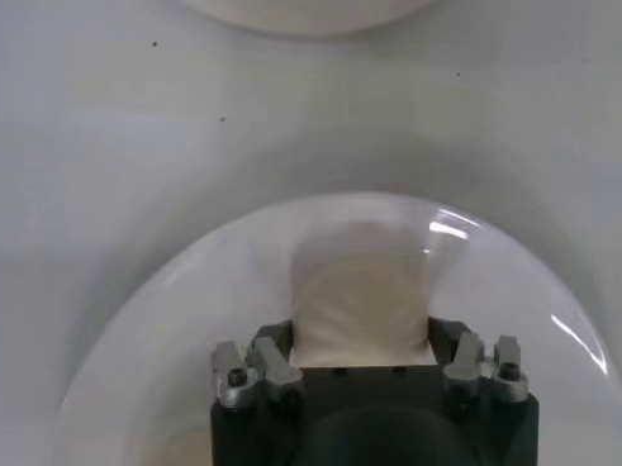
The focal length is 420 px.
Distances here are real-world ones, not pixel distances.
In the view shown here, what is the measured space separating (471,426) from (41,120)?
273 mm

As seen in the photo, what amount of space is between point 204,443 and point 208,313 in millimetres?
71

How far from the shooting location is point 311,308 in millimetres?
229

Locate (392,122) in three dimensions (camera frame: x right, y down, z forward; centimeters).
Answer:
(5.2, -7.1, 26.5)

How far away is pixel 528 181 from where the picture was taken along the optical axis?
0.266 metres

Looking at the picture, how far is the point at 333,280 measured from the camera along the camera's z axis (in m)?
0.229

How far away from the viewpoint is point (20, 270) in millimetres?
244

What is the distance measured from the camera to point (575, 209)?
26.5 centimetres

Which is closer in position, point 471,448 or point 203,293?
point 471,448

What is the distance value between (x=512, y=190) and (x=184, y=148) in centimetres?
20.9

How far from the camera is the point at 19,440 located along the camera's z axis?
0.768 ft

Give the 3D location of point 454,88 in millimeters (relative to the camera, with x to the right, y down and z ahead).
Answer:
(95, -96, 270)

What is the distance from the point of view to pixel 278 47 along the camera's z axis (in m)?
0.267

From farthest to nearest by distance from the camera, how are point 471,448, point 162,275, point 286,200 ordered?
point 286,200, point 162,275, point 471,448

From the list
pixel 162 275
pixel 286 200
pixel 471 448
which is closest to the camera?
pixel 471 448

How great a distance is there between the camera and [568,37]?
279 millimetres

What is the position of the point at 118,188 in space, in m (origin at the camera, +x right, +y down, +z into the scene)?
(-0.110, -0.026, 0.252)

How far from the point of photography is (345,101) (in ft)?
0.871

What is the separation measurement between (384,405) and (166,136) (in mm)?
199

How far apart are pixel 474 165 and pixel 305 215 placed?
0.393 ft

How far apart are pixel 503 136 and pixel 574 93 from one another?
0.064m

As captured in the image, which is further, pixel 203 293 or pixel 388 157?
pixel 388 157

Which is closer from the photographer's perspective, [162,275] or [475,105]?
[162,275]
